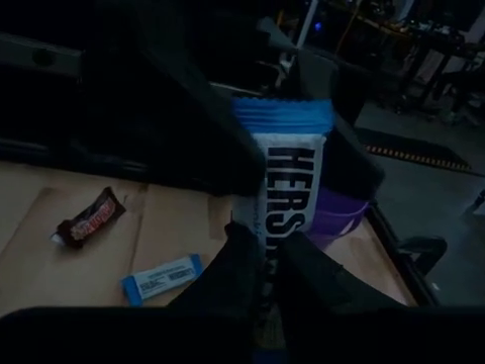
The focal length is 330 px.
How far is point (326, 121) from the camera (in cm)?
9.7
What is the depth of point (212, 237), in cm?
45.5
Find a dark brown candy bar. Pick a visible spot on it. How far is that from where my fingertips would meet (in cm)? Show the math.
Where the fingertips would meet: pixel (266, 240), depth ≈ 10.9 cm
Dark brown candy bar: pixel (105, 210), depth ≈ 41.0 cm
Forward = object depth - fingertip depth = 41.0 - 10.9 = 30.1 cm
Right of the fingertips ≈ -17.2 cm
Down from the fingertips ≈ 1.5 cm
Total distance = √(forward² + right² + down²) = √(30.1² + (-17.2)² + 1.5²) = 34.7 cm
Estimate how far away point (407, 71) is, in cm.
463.5
